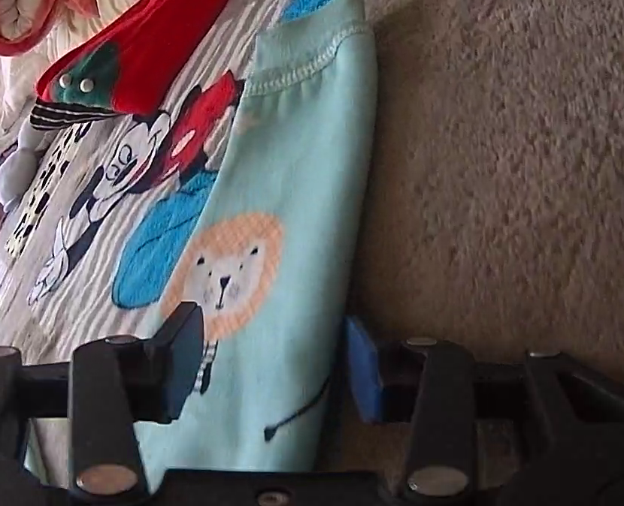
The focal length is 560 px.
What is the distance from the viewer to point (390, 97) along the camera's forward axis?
0.195 meters

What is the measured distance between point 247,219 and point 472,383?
0.457 ft

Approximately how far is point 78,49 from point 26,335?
12.62 inches

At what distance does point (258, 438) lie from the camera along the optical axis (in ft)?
0.499

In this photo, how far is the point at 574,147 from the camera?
0.127 m

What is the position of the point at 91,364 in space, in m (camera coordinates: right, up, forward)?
(-0.037, -0.020, 0.089)

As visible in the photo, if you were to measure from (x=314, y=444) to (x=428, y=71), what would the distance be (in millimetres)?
127

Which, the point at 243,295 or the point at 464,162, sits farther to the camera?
the point at 243,295

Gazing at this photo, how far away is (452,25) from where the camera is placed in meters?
0.185

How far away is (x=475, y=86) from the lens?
0.535 ft

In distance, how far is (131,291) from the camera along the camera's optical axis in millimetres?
299

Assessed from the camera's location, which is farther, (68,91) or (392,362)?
(68,91)

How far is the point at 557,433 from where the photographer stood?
68 mm

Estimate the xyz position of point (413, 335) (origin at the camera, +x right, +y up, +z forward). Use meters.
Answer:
(0.026, -0.021, 0.141)

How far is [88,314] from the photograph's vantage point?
0.338m

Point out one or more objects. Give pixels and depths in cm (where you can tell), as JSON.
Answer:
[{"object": "beige fluffy rug", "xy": [609, 152], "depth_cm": 11.9}, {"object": "Mickey Mouse blanket", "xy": [120, 169]}, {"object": "red cloth", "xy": [159, 40], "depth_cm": 48.2}]

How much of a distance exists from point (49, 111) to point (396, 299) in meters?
0.547

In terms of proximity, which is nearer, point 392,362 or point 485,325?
point 392,362
